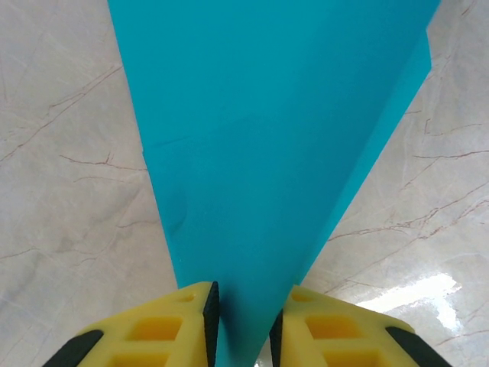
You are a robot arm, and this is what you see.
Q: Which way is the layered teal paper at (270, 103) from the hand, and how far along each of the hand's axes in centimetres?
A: 0.9 to the right / 5.3 up / 3.1 forward
